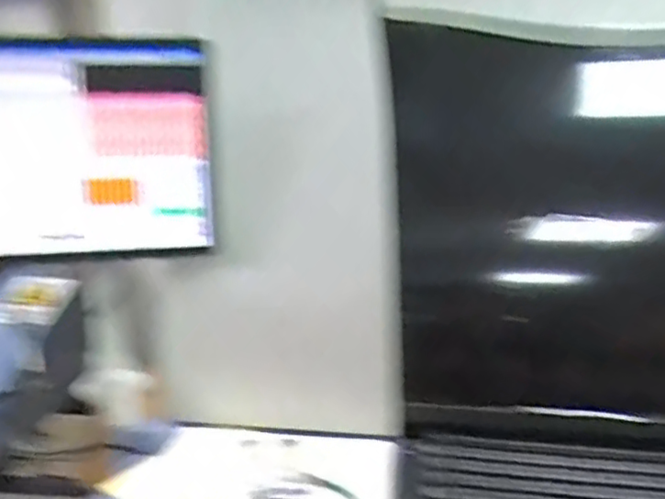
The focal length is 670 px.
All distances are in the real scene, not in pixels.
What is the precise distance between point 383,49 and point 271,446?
0.667 m

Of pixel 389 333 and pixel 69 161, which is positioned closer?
pixel 69 161

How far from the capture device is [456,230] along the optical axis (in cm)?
149.6

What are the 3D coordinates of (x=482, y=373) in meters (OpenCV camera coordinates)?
(0.409, 0.339, 1.836)

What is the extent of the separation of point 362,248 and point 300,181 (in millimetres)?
167

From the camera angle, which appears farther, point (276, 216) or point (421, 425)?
point (276, 216)

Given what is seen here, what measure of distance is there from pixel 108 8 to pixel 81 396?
46.27 inches

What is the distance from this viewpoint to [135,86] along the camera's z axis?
875 millimetres

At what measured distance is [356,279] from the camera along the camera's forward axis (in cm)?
104.2

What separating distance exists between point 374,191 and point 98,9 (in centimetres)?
119.7

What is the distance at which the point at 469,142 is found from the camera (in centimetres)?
129.8

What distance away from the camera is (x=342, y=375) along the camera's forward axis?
42.37 inches

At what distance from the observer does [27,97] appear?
86.2 cm

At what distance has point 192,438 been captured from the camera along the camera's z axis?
0.991 metres

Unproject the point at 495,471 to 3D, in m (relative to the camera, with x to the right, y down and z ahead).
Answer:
(0.224, 0.305, 0.929)

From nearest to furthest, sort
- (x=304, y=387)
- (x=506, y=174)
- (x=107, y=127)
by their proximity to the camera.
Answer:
1. (x=107, y=127)
2. (x=304, y=387)
3. (x=506, y=174)

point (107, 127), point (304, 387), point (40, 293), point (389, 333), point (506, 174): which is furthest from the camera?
point (40, 293)

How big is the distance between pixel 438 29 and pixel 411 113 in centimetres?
16.6

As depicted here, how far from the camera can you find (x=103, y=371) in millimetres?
997

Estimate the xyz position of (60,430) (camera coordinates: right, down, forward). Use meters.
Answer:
(-0.415, 0.277, 1.000)

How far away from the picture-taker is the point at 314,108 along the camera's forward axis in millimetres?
1113

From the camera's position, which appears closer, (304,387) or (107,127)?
(107,127)

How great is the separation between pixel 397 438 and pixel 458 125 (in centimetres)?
61.6
